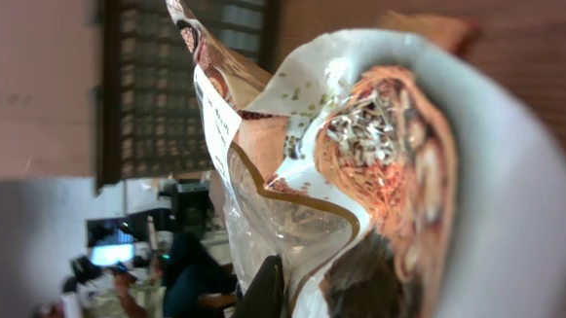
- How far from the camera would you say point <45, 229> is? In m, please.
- 3.606 metres, roughly.
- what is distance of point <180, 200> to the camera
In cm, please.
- Looks like 379.3 centimetres.
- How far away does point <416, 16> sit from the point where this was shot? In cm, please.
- Looks like 28.1 centimetres.
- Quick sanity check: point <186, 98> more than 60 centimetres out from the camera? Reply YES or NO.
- NO
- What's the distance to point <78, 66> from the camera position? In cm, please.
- About 80.8 centimetres from the camera.
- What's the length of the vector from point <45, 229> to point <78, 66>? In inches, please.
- About 145.5 inches.
